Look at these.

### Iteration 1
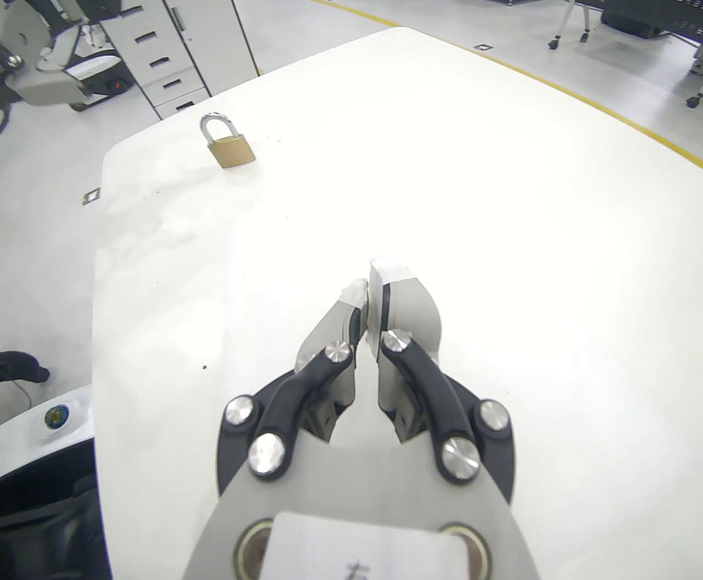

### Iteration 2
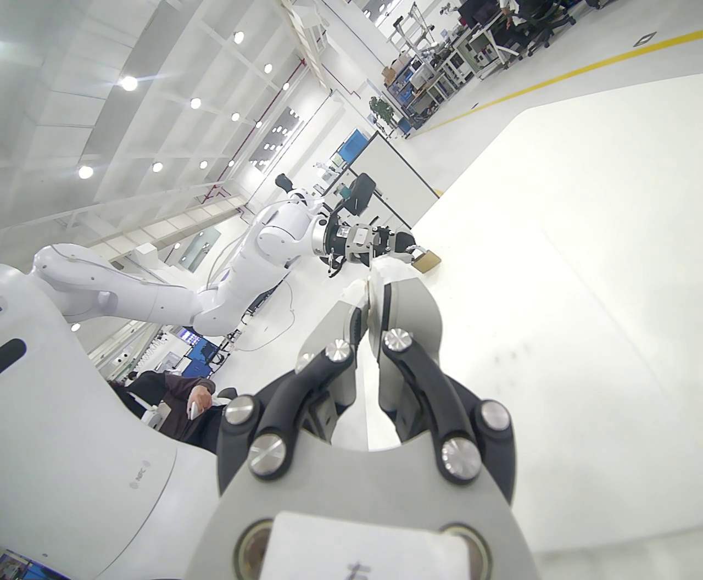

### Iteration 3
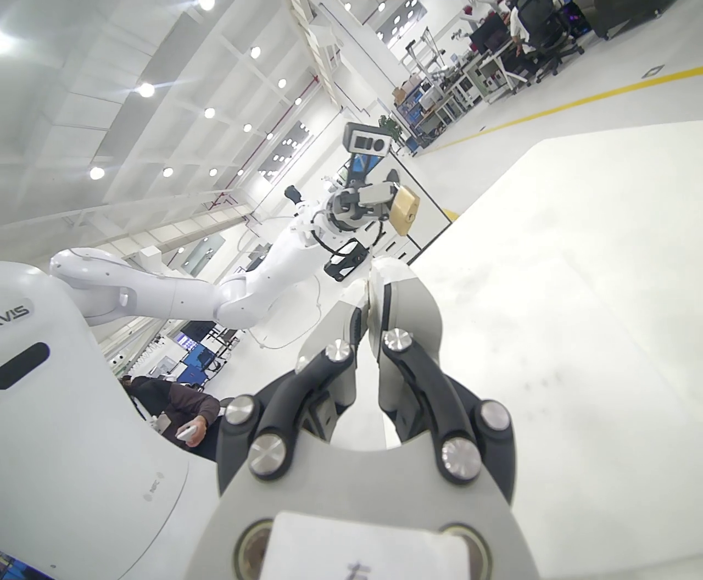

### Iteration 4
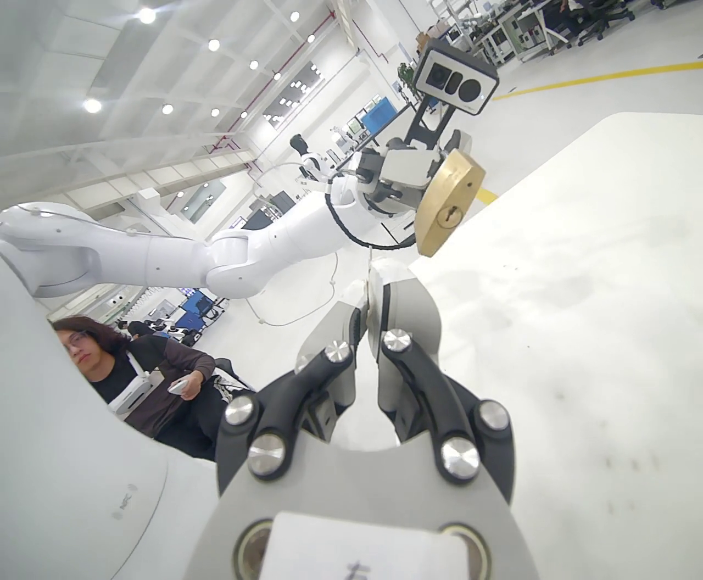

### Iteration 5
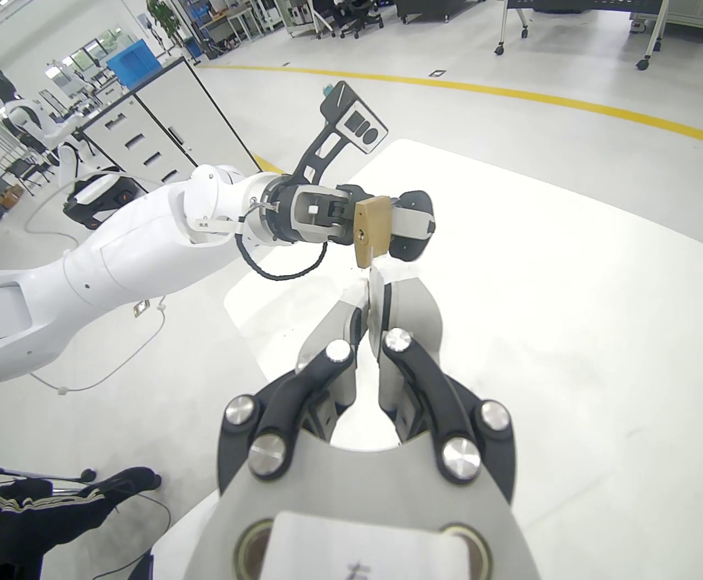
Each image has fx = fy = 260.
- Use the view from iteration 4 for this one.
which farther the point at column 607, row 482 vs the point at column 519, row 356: point at column 519, row 356
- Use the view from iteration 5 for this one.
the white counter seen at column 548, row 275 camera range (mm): 384
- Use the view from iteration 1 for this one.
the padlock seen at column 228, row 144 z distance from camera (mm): 300
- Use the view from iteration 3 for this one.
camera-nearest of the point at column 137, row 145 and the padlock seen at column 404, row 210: padlock seen at column 404, row 210
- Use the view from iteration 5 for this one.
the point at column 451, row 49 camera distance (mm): 2411
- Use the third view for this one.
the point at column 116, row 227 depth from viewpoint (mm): 4355
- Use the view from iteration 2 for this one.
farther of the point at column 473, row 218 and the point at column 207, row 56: point at column 207, row 56
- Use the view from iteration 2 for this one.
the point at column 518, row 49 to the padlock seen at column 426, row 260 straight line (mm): 4724
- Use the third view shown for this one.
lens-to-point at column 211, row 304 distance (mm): 579
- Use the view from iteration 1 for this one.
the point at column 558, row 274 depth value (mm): 191
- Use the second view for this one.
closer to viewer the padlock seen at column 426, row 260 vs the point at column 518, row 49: padlock seen at column 426, row 260
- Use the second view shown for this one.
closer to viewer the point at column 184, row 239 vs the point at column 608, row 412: point at column 608, row 412
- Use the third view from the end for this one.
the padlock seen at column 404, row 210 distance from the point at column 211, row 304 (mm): 503
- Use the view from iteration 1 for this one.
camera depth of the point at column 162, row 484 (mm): 155
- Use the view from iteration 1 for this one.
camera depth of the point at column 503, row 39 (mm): 2044
